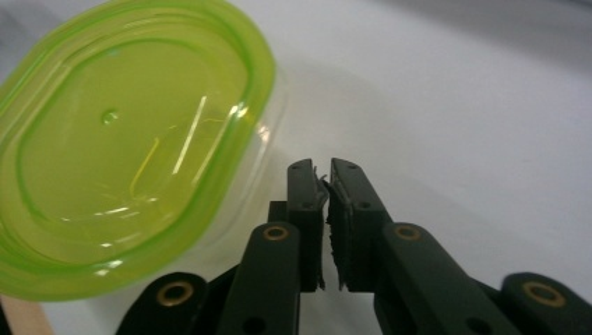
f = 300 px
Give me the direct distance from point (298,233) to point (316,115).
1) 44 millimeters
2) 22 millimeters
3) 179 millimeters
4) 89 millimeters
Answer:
4
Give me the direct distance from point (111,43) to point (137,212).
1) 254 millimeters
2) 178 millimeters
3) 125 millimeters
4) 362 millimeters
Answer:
3
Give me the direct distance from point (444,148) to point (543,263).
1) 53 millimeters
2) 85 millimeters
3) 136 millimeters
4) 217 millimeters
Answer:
1
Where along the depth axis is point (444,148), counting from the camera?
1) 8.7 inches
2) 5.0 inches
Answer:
2
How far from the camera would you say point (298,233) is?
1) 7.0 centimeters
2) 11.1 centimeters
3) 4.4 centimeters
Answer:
1
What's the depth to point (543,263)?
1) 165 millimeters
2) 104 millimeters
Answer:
2
